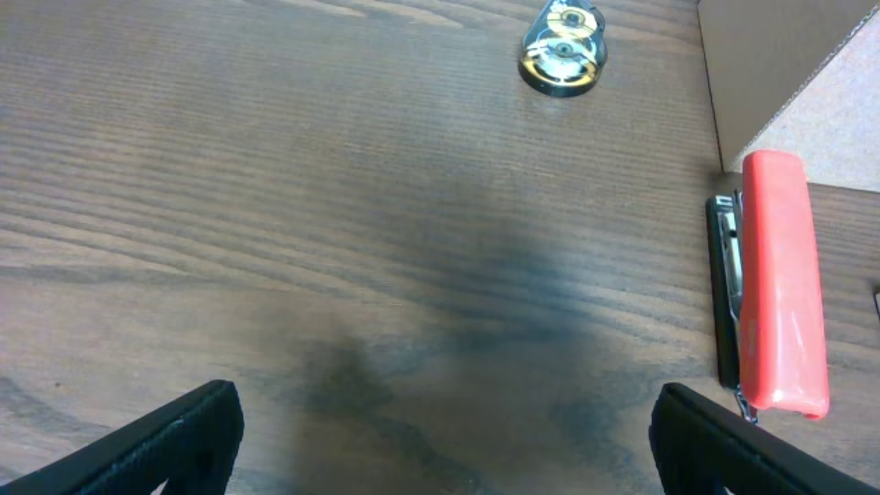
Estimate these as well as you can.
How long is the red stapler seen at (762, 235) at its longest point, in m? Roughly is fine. ~0.10 m.
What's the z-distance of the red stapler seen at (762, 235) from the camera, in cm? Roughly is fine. ~16 cm.
